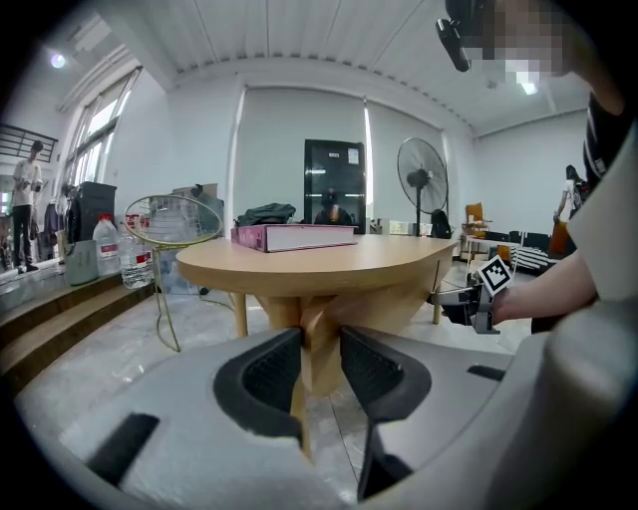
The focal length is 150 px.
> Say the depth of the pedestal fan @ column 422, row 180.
124.8 centimetres, roughly.
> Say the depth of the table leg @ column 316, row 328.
9.5 centimetres, roughly.
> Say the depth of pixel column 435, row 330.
60.4 centimetres, roughly.
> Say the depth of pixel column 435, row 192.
127.1 centimetres, roughly.
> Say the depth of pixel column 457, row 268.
170.4 centimetres, roughly.
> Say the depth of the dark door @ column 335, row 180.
87.0 centimetres, roughly.
